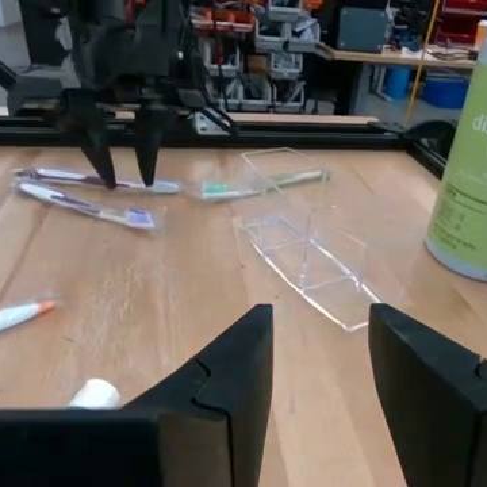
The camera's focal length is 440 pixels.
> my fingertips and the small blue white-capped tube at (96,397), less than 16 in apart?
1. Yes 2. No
1. Yes
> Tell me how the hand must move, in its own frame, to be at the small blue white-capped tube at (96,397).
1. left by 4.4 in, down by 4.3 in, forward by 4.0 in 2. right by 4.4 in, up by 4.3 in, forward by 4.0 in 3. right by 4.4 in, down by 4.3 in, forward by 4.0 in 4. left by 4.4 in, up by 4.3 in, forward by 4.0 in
1. left by 4.4 in, down by 4.3 in, forward by 4.0 in
